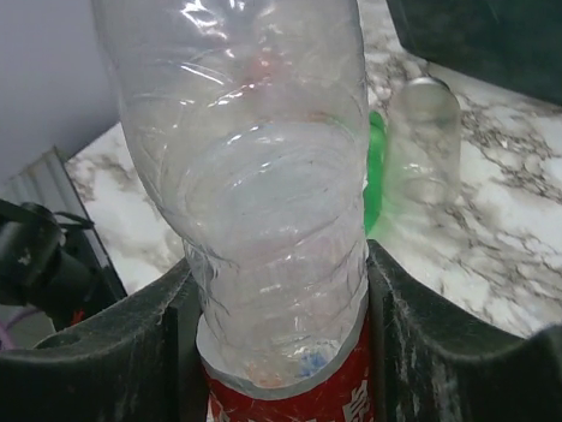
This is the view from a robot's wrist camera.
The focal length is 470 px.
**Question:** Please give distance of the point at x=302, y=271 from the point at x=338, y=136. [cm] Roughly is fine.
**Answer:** About 3 centimeters.

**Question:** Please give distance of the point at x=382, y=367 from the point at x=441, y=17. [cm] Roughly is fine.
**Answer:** About 45 centimeters.

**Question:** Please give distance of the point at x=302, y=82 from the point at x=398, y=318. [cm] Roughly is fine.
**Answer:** About 6 centimeters.

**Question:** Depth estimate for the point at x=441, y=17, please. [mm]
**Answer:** It's about 464 millimeters away.

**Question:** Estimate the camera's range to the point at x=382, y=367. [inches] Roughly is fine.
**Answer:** The point at x=382, y=367 sits about 4 inches away.

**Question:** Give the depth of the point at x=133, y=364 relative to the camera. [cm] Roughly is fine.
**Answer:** The depth is 7 centimeters.

